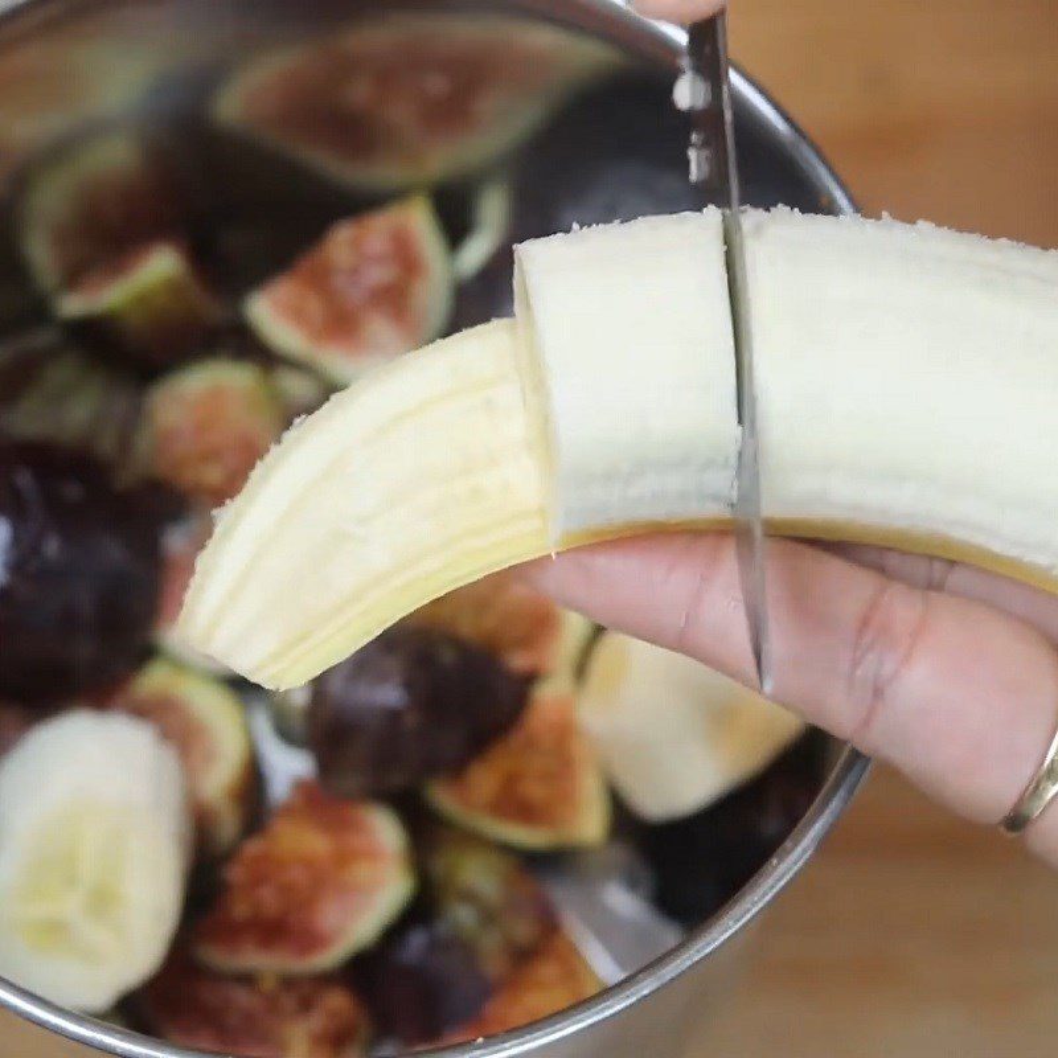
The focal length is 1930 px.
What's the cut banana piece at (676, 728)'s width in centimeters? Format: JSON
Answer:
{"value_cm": 3.2}
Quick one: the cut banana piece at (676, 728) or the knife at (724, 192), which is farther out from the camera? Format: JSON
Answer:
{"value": "cut banana piece"}
